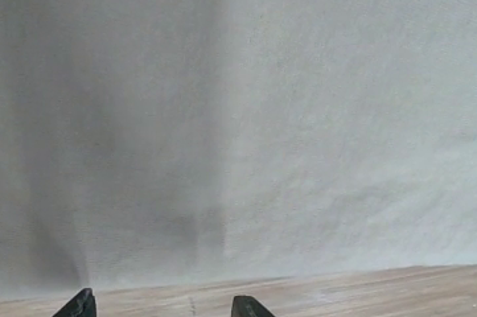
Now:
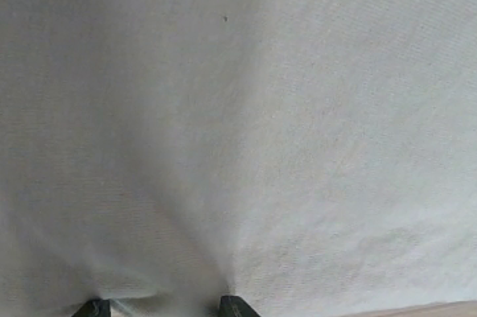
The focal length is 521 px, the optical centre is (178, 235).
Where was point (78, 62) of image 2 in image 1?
[52, 19]
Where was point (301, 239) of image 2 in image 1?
[275, 195]
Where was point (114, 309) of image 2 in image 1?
[104, 268]
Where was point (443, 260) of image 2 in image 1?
[419, 220]
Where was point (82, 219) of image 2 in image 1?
[67, 172]
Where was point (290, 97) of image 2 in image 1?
[246, 51]
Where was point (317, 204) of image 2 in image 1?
[286, 158]
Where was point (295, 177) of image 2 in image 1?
[261, 131]
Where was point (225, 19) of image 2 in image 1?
out of view
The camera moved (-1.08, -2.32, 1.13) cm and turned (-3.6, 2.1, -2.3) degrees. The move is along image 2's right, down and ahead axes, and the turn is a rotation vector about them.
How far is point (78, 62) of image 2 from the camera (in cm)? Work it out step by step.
Match in image 1: (52, 19)
Lens distortion: small
Corrected for the turn = (52, 19) rotated by (3.6, -2.1, 2.3) degrees = (37, -28)
Disparity in y = -28 - 62 = -90 px
Pixels from centre = -28 - 235 = -263 px
Depth = (focal length * move down - pixels from centre * move ahead) / disparity = (521 * (-2.32) - (-263) * 1.13) / (-90) = (-1208.72 - (-297.19)) / (-90) = -911.53 / (-90) = 10.1 cm
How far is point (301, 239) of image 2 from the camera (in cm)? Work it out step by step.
Match in image 1: (275, 195)
Lens distortion: small
Corrected for the turn = (275, 195) rotated by (3.6, -2.1, 2.3) degrees = (258, 166)
Disparity in y = 166 - 239 = -73 px
Pixels from centre = 166 - 235 = -69 px
Depth = (focal length * move down - pixels from centre * move ahead) / disparity = (521 * (-2.32) - (-69) * 1.13) / (-73) = (-1208.72 - (-77.97)) / (-73) = -1130.75 / (-73) = 15.5 cm
